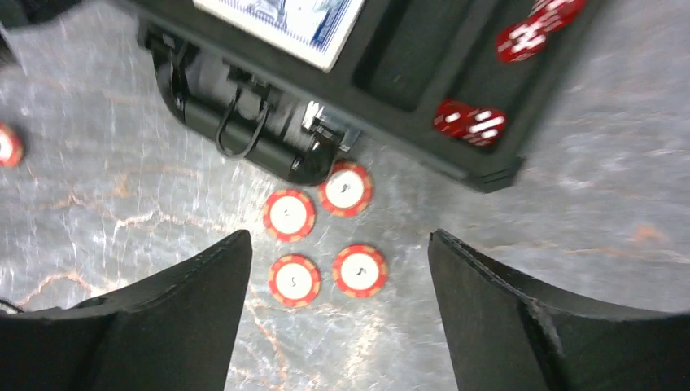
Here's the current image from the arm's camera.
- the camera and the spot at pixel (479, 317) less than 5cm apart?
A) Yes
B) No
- B)
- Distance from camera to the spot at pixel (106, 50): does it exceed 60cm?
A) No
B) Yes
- A)
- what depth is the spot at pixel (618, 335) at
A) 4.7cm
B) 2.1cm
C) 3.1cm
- A)
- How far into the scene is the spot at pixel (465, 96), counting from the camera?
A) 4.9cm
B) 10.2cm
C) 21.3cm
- C)
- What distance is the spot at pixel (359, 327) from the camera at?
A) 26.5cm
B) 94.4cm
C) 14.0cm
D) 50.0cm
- A)
